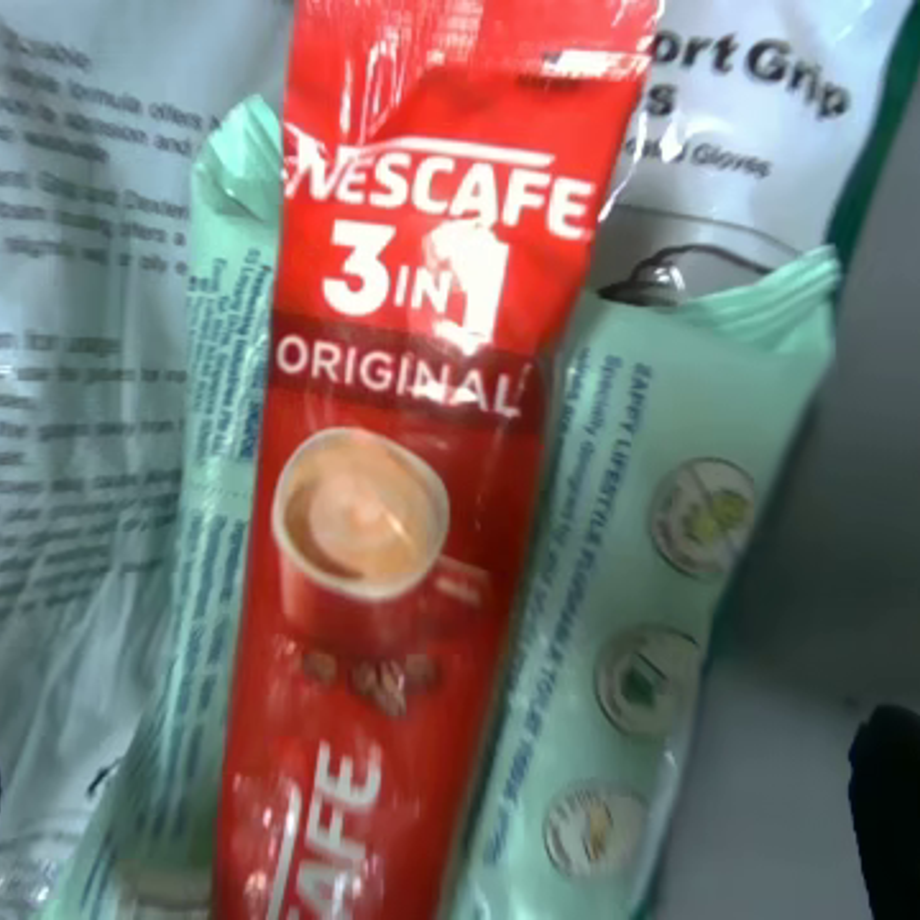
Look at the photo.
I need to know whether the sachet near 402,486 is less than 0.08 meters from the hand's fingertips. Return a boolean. true
